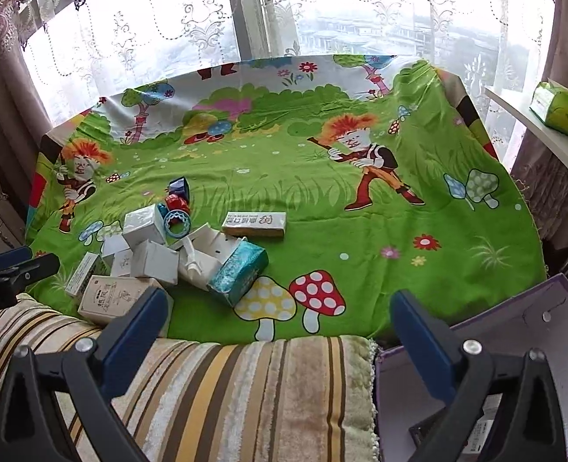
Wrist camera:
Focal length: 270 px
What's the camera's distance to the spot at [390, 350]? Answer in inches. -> 8.4 inches
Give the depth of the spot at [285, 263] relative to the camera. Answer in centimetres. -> 30.8 centimetres
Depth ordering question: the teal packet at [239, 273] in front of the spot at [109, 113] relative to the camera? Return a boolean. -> true
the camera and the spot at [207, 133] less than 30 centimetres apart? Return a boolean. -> false
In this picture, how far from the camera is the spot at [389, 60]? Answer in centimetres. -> 53.7 centimetres
